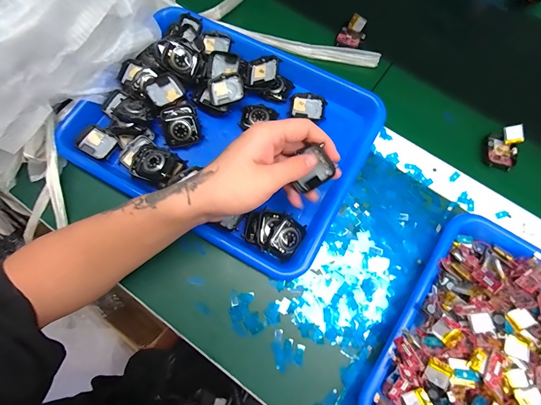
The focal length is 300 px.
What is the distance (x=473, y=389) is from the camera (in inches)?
10.03

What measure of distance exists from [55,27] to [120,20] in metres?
0.081

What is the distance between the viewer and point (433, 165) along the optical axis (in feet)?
1.204

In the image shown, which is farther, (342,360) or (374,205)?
(374,205)

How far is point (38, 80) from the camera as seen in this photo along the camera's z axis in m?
0.320

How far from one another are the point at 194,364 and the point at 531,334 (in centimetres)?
38.8

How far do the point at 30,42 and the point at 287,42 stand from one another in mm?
299

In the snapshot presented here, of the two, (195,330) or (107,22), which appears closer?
(195,330)

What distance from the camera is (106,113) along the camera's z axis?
0.376 metres

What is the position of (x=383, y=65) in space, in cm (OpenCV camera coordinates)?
(15.6, -18.9, 40.9)

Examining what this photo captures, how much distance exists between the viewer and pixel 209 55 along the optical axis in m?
0.380

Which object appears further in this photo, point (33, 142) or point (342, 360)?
point (33, 142)

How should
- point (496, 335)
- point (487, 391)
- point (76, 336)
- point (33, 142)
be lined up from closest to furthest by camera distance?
point (487, 391) → point (496, 335) → point (33, 142) → point (76, 336)

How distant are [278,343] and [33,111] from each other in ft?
1.226

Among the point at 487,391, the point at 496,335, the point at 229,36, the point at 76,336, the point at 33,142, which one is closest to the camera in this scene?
the point at 487,391

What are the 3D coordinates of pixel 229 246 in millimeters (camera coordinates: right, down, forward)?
(-45, 49, 327)

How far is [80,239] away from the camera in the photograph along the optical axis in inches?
10.61

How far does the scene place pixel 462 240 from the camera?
332 mm

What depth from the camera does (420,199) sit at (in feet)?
1.167

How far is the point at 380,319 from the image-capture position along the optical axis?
12.50 inches

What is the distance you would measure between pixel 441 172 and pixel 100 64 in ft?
1.442

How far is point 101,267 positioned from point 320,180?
0.219 m

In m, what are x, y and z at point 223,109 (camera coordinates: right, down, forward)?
(-0.059, -0.116, 0.369)
